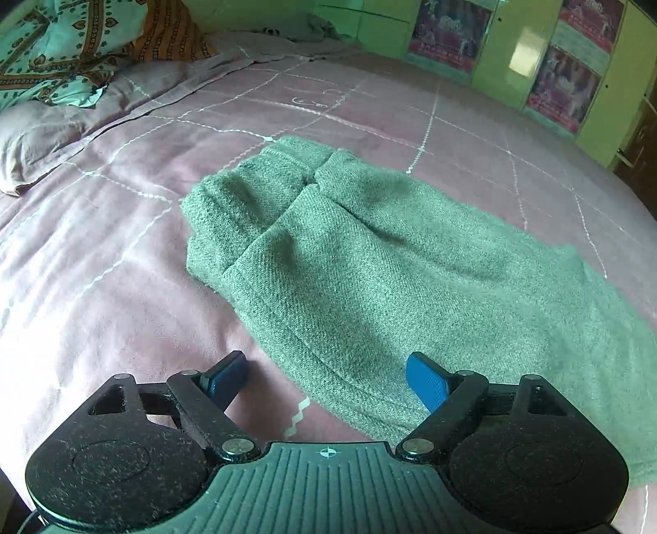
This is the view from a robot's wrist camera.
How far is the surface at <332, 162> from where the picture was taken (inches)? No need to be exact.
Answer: 8 inches.
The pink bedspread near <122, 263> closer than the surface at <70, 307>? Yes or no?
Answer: No.
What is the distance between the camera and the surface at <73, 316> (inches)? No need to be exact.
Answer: 6 inches.
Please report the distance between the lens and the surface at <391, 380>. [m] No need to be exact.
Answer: 0.14 meters.
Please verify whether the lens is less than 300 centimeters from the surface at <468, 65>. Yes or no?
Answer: Yes.
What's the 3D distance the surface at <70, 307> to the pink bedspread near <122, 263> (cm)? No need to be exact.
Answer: 5 centimeters.
